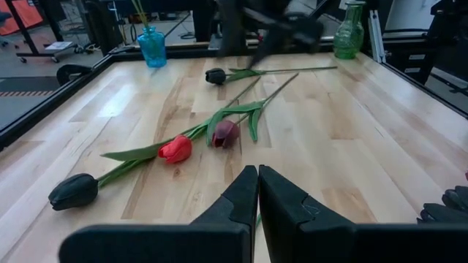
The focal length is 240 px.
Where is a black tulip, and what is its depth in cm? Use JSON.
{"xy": [74, 193], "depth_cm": 24.9}
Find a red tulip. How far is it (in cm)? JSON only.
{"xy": [176, 150], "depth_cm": 30.9}
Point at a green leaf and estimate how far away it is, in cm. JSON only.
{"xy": [254, 116], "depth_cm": 40.6}
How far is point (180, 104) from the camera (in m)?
0.46
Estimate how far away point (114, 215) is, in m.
0.25
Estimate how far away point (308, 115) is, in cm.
40.9
